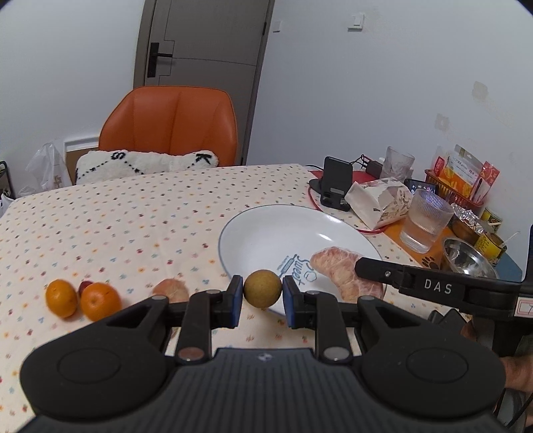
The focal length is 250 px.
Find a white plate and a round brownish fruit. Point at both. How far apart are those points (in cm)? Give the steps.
White plate: pixel (266, 233), depth ≈ 34.2 cm
Round brownish fruit: pixel (263, 288), depth ≈ 14.2 cm
Gap in the image plane ≈ 2.4 cm
Depth gap = 34.2 - 14.2 = 20.0 cm
Distance = sqrt(gap in the image plane^2 + depth gap^2) = sqrt(2.4^2 + 20.0^2) = 20.1 cm
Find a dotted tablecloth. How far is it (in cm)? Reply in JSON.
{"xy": [133, 216], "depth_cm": 34.6}
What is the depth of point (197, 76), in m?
1.405
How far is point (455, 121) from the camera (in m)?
0.603
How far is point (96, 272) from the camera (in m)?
0.243
